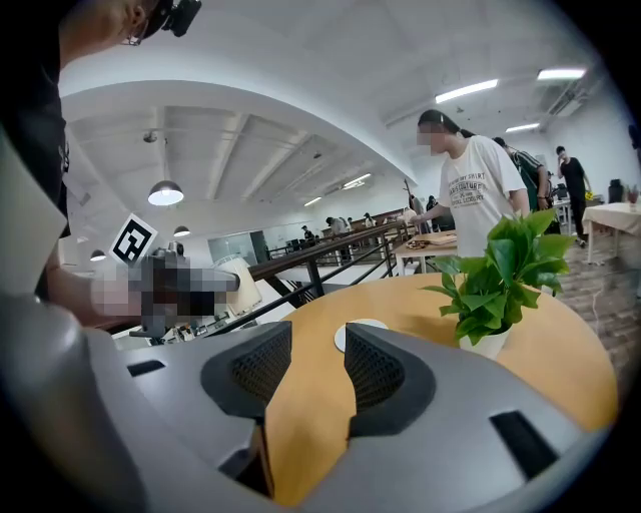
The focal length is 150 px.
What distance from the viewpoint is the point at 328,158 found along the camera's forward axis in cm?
440.4

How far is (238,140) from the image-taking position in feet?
9.410

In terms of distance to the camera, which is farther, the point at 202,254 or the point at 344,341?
the point at 202,254

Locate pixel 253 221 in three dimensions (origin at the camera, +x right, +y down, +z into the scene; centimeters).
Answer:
(-273.8, -128.5, 606.8)

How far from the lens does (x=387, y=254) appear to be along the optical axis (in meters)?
1.880

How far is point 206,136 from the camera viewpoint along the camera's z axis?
2.354 m

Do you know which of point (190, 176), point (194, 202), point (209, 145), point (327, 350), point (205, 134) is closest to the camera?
point (327, 350)

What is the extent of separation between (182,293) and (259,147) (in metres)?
4.471

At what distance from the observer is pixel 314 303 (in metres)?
0.715

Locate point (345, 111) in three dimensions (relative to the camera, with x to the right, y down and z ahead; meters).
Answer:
(0.370, -1.963, 1.650)

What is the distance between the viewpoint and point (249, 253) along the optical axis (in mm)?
6007

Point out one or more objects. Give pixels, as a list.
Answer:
- dish [342, 337]

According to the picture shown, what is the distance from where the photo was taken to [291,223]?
6223 mm

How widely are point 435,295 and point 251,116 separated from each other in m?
3.844

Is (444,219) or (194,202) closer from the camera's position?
(444,219)

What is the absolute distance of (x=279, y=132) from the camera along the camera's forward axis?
3.022m

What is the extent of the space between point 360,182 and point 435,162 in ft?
9.799

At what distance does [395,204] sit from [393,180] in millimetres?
1034
